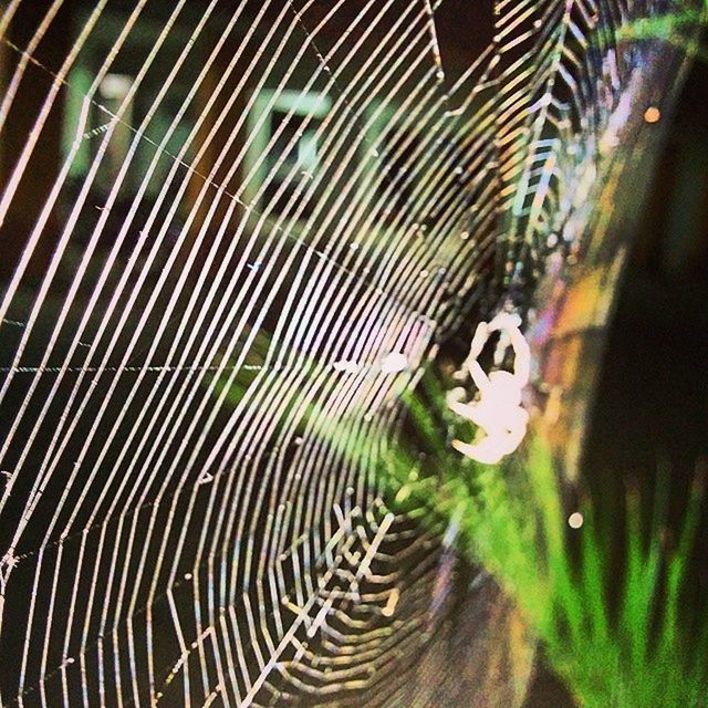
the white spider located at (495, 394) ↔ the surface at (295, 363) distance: 0.039 m.
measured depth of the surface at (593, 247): 0.213 m.
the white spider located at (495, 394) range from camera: 0.231 m.
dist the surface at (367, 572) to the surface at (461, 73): 0.084 m.
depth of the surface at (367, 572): 0.227 m.
